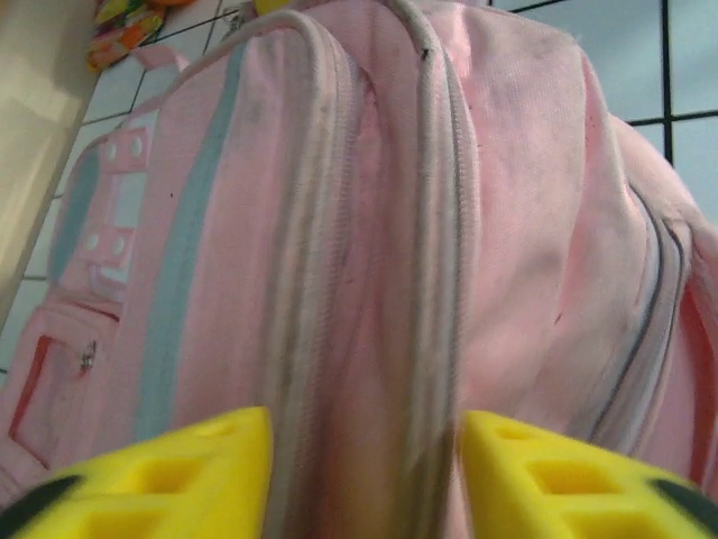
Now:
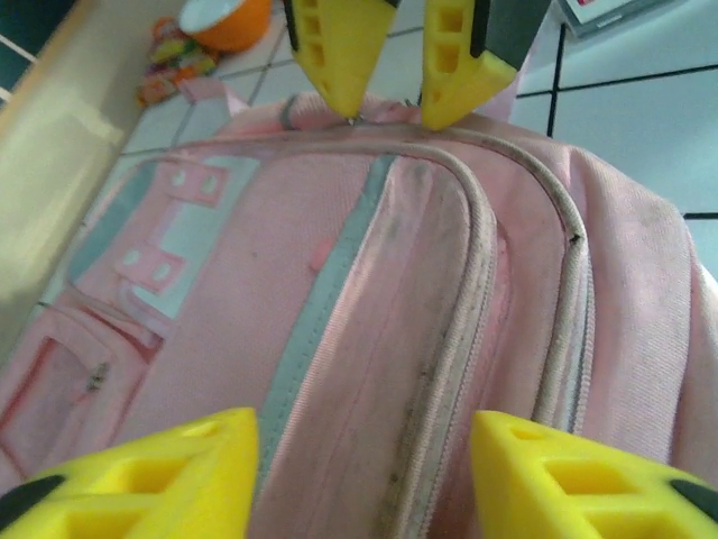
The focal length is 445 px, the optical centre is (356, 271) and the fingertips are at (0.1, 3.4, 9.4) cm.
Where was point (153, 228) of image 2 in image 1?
[105, 209]
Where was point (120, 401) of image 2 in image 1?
[108, 370]
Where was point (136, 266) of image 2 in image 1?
[98, 249]
